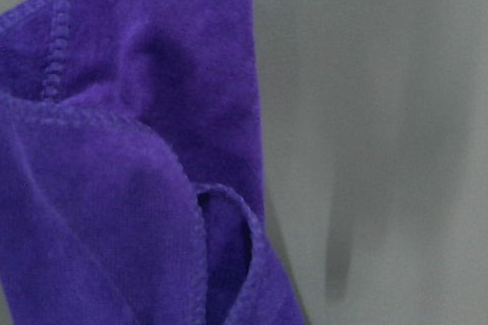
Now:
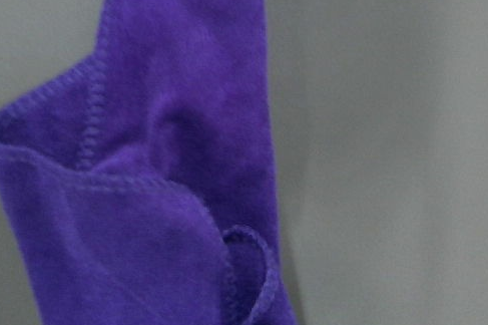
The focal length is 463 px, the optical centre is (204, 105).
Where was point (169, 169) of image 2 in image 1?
[142, 107]
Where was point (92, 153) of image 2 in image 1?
[56, 92]
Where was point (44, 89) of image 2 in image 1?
[2, 20]
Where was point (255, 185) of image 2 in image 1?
[238, 126]
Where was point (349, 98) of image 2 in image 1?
[343, 34]
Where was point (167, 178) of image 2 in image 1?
[138, 117]
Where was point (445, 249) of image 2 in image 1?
[445, 200]
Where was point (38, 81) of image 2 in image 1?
out of view
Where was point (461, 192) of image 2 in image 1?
[463, 138]
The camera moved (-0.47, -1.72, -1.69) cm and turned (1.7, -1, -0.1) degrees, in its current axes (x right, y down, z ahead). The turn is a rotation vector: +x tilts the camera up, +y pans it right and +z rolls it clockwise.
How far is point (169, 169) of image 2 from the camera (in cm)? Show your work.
Same point in image 1: (142, 107)
Lens distortion: small
Without the rotation = (142, 107) rotated by (-1.7, 1, 0.1) degrees = (150, 121)
Shift in y = 121 − 169 = -48 px
Pixels from centre = 121 − 105 = 16 px
Depth = (focal length × move down − pixels from centre × move ahead) / shift = (463 × (-1.72) − 16 × (-1.69)) / (-48) = (-796.36 − (-27.04)) / (-48) = -769.32 / (-48) = 16.0 cm
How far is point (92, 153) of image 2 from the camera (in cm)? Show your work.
Same point in image 1: (56, 92)
Lens distortion: small
Without the rotation = (56, 92) rotated by (-1.7, 1, 0.1) degrees = (65, 106)
Shift in y = 106 − 153 = -47 px
Pixels from centre = 106 − 105 = 1 px
Depth = (focal length × move down − pixels from centre × move ahead) / shift = (463 × (-1.72) − 1 × (-1.69)) / (-47) = (-796.36 − (-1.69)) / (-47) = -794.67 / (-47) = 16.9 cm
